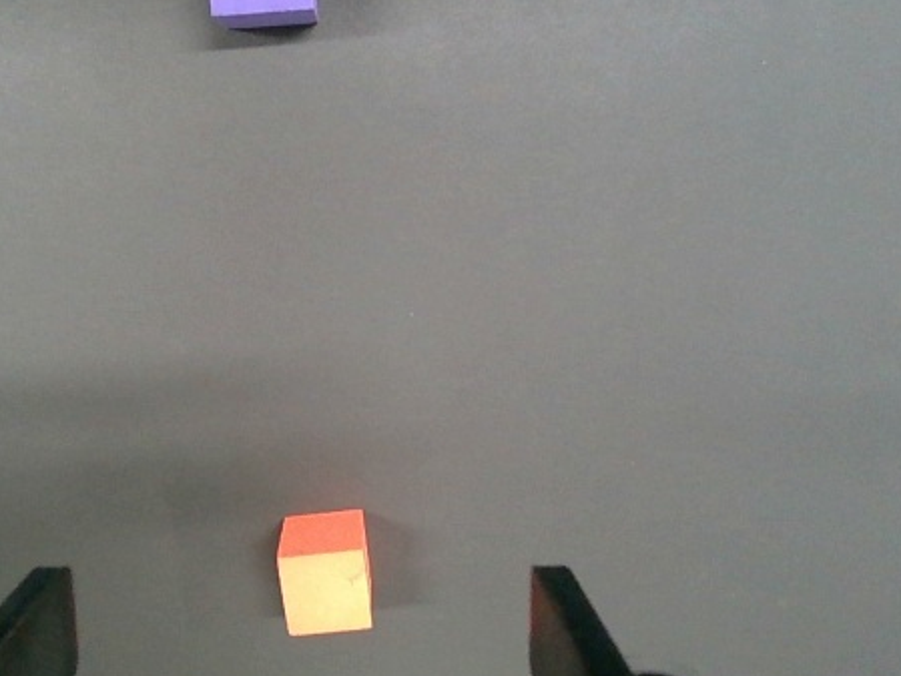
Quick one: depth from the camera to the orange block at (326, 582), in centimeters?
53.3 cm.

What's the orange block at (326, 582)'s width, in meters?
0.062 m.

